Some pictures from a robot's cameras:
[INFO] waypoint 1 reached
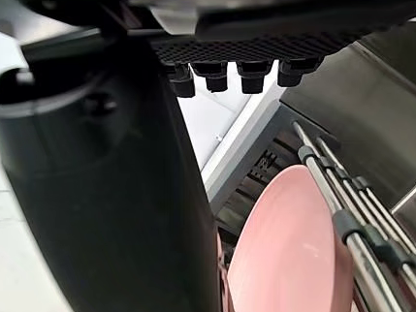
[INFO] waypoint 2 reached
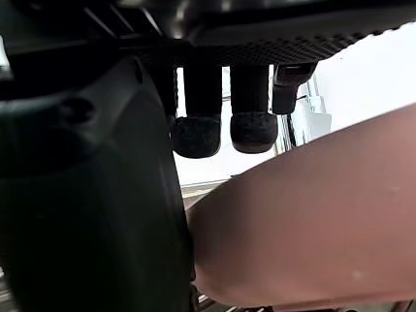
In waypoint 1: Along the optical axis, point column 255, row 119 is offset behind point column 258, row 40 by 31.0 centimeters.
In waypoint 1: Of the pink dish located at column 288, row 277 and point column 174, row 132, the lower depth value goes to point column 174, row 132.
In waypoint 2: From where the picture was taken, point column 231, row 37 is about 6.7 centimeters away.
